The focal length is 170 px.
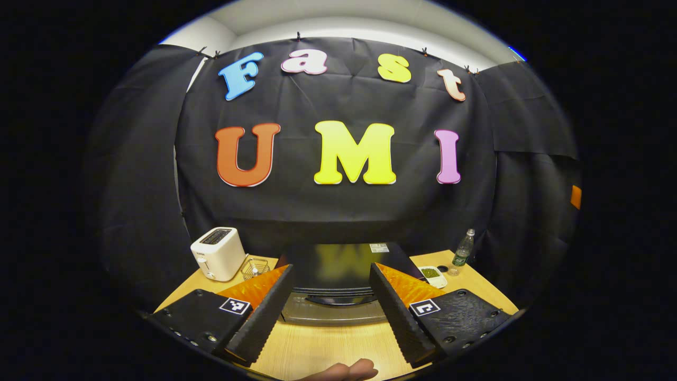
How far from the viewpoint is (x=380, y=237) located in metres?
0.680

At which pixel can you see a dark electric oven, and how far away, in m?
(338, 275), 0.295 m

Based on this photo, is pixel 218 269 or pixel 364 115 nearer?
pixel 218 269

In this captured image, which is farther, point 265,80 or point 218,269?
point 265,80

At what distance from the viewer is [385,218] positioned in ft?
2.200

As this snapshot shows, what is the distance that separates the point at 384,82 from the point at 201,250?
1050 mm

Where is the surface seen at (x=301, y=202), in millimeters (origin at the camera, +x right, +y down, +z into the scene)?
(-133, 39, 635)

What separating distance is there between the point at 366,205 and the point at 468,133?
0.702 m

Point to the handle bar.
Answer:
(338,300)

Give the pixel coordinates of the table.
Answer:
(327, 349)

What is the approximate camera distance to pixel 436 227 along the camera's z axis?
2.308 feet

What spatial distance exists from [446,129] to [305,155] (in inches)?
27.17

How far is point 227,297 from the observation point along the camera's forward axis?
0.070 m

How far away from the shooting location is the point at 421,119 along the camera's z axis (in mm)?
653

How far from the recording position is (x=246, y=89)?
54.3cm

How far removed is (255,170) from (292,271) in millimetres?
578

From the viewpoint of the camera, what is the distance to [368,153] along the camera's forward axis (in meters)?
0.652

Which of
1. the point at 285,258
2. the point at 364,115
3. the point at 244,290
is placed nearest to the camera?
the point at 244,290

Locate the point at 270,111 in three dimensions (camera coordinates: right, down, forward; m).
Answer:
(-0.272, -0.384, 0.582)

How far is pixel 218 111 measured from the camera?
53.9 cm
